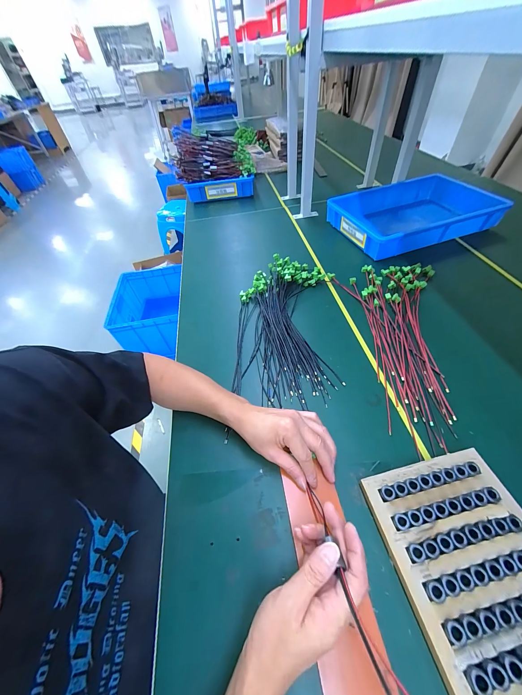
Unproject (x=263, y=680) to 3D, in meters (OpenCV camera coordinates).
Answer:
(0.002, 0.283, 0.213)

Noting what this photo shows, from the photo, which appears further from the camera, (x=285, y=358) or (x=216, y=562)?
(x=285, y=358)

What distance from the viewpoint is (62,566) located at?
21.3 centimetres

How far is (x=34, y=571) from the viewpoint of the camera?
191 mm

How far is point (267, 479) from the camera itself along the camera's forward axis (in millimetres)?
379

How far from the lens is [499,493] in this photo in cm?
31.9

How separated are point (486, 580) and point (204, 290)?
27.73 inches

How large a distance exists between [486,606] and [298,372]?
0.36 m

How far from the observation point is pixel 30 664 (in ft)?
0.57

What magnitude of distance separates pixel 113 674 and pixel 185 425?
10.38 inches

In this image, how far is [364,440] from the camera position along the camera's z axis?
0.40 meters

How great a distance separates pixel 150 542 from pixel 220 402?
208 millimetres

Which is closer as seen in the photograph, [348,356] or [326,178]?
[348,356]

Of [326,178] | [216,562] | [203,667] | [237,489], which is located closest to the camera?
[203,667]

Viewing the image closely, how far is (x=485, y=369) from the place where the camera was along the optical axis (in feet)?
1.54

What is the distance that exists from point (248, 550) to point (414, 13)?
75.1 centimetres

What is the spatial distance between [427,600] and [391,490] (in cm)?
10.4

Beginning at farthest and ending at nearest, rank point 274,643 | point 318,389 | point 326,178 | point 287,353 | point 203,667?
point 326,178 > point 287,353 > point 318,389 > point 203,667 > point 274,643

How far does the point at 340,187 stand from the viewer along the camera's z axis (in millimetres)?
1159

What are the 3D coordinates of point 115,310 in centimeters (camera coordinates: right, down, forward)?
(-59.8, -15.4, 103.3)

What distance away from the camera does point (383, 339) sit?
52.0 centimetres

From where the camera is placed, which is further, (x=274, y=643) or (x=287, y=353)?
(x=287, y=353)

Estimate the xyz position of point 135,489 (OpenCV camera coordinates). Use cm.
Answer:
(-17.8, 20.2, 35.7)
